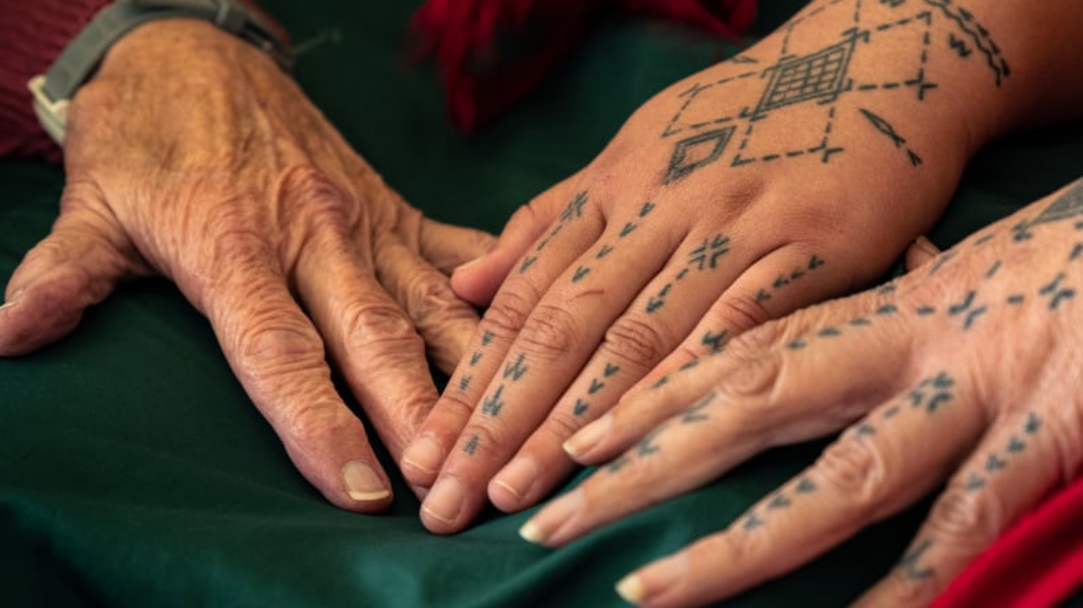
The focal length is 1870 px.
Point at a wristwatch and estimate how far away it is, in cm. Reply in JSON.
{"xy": [128, 18], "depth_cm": 49.6}
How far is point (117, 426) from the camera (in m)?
0.387
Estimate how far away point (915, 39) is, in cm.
43.9
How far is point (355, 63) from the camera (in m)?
0.526
